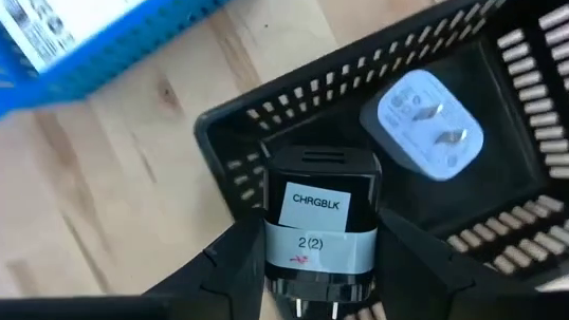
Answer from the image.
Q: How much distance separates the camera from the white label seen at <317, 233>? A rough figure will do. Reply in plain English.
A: About 89 mm.
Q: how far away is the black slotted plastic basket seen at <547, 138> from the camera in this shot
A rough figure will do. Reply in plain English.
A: It's about 168 mm away.
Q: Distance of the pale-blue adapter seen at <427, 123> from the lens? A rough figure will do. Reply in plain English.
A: Roughly 136 mm.
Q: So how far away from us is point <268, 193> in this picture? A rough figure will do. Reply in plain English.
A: Around 91 mm.
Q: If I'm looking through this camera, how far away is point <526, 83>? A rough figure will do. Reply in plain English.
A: I'd say 166 mm.
